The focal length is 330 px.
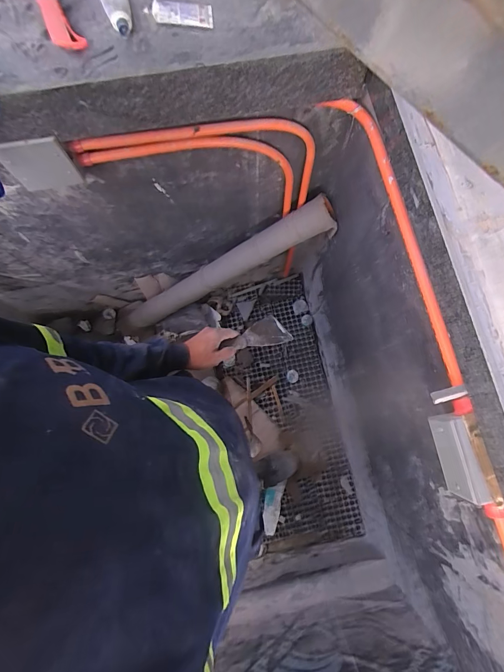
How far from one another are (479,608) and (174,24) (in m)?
1.142

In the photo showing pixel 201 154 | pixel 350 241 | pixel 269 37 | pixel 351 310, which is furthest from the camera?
pixel 351 310

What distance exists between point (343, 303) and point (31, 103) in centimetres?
91.6

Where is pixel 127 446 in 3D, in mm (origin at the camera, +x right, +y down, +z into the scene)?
(-95, 84, 264)

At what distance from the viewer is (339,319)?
47.57 inches

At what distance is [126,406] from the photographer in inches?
11.43

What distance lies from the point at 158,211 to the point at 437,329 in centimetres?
78.7

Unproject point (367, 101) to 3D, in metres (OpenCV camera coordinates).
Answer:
(0.240, -0.486, 0.673)

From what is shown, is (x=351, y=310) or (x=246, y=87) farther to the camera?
(x=351, y=310)

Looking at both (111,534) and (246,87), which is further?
(246,87)

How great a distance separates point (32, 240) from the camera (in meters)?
0.968

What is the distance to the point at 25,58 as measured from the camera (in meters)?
0.512

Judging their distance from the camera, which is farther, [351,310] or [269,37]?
[351,310]

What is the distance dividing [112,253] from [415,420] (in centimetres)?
101.5

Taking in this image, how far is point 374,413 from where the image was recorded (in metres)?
0.999

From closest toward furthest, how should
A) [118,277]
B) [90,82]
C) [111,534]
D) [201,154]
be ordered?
1. [111,534]
2. [90,82]
3. [201,154]
4. [118,277]

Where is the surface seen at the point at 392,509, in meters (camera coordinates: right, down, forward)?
(0.429, 0.529, 1.019)

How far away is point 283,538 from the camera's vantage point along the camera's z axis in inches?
55.85

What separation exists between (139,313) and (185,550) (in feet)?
4.548

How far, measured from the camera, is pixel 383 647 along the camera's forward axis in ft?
2.888

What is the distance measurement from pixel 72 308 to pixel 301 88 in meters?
1.282

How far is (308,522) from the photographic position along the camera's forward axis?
56.04 inches

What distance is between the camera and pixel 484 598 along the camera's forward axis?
1.924 ft
